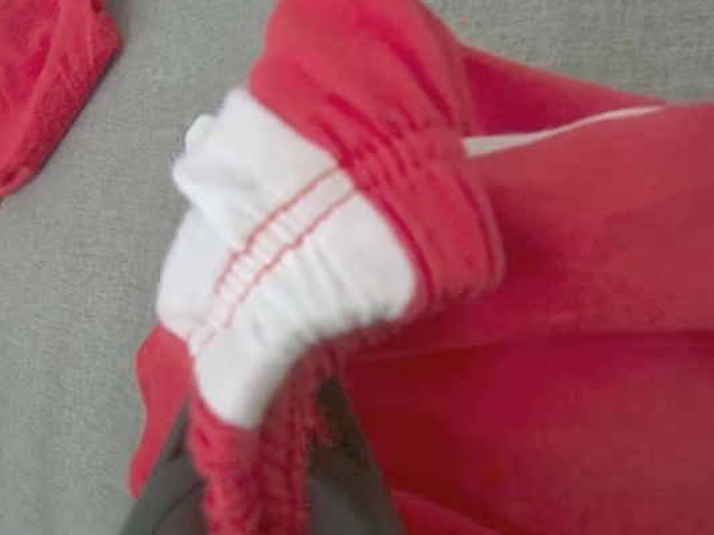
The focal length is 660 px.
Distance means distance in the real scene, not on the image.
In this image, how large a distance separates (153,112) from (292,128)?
0.707ft

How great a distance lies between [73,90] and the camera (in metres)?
0.30

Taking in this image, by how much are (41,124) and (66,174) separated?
2.6 centimetres

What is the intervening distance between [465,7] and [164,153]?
0.13 m

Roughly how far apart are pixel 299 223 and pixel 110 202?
226mm

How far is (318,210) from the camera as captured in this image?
0.07 metres

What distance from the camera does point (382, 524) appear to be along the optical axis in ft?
0.23

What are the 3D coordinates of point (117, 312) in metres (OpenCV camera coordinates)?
(-0.097, 0.018, 0.258)

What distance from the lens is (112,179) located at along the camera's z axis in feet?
0.91

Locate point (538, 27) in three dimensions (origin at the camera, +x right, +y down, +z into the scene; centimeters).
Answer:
(4.7, -6.3, 18.0)

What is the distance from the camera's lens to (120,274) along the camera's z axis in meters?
0.26

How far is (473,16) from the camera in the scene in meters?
0.19

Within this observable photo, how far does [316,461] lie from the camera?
0.08m

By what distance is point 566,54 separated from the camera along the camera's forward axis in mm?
174

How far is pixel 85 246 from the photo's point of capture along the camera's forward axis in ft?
0.92

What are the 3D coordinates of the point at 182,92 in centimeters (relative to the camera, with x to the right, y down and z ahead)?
(-7.0, -7.1, 26.2)
